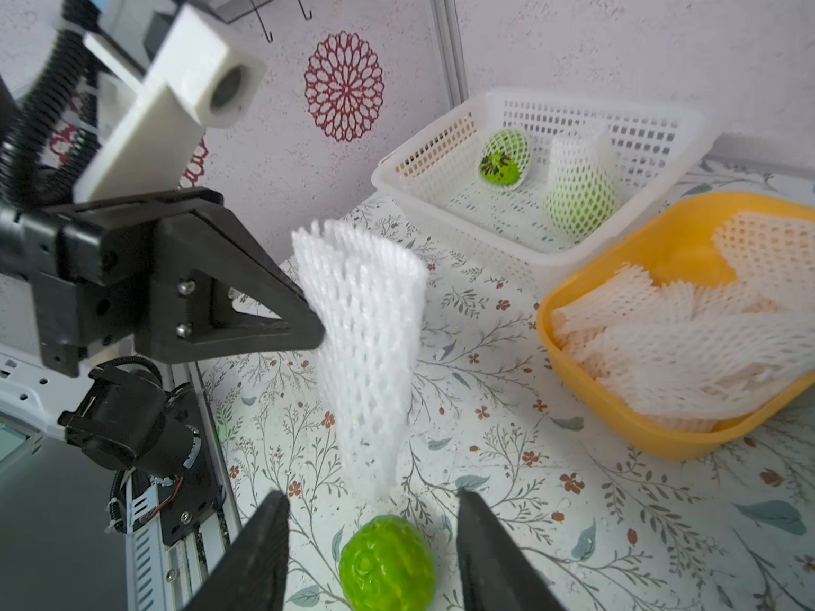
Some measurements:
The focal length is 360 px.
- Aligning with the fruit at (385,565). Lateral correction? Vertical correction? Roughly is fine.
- 1 centimetre right, 18 centimetres down
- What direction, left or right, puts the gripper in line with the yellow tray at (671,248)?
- right
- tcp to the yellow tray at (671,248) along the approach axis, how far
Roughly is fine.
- 31 centimetres
